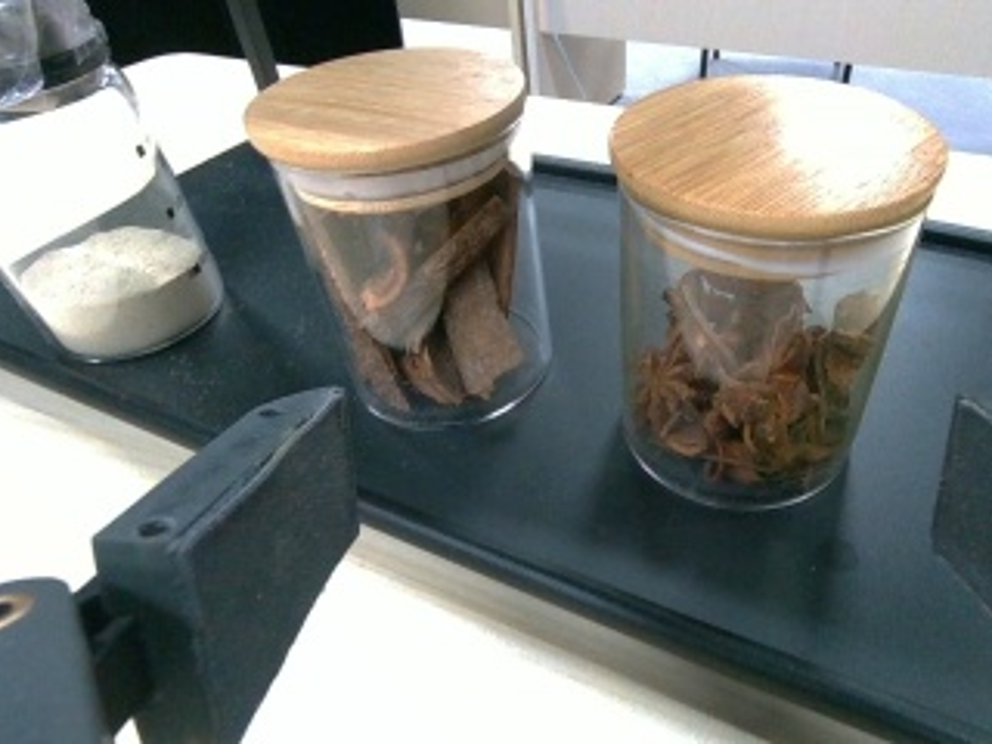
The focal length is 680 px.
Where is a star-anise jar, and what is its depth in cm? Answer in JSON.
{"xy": [782, 168], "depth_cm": 12.9}
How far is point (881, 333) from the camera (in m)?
0.152
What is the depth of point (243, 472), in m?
0.062
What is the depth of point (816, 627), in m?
0.150
